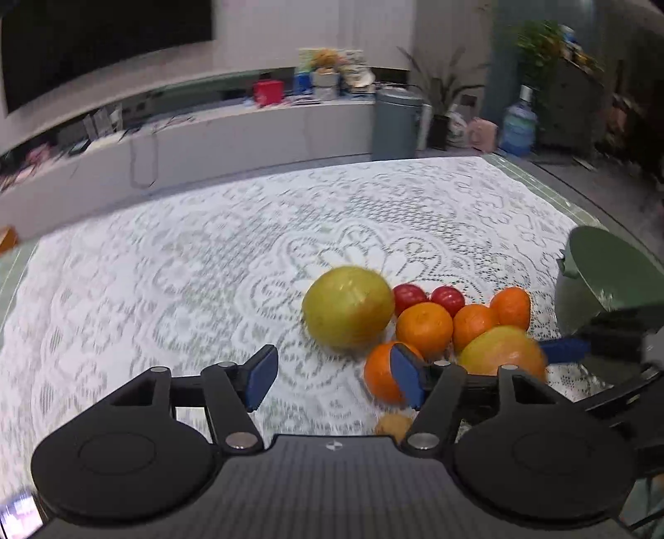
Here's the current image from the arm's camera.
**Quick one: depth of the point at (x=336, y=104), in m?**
about 1.40m

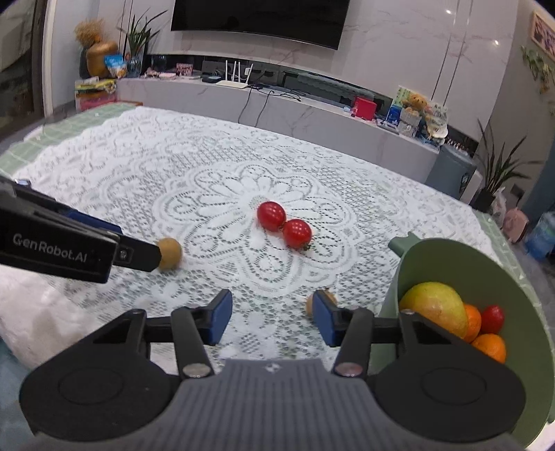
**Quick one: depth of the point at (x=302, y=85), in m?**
about 1.60m

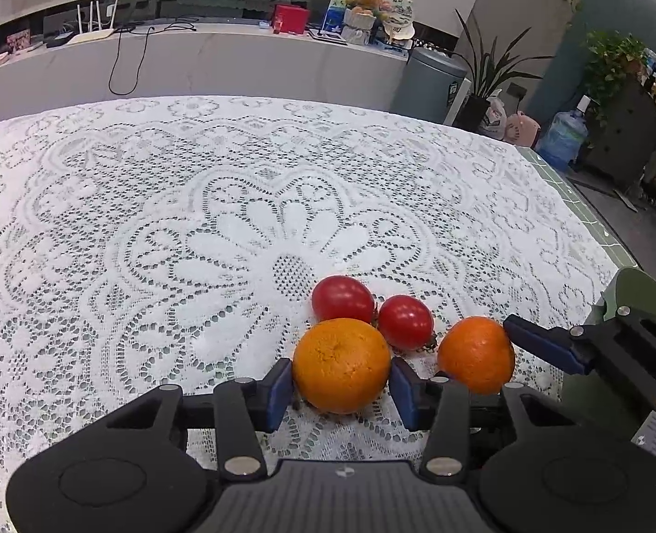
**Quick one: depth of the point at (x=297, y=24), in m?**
about 1.21m

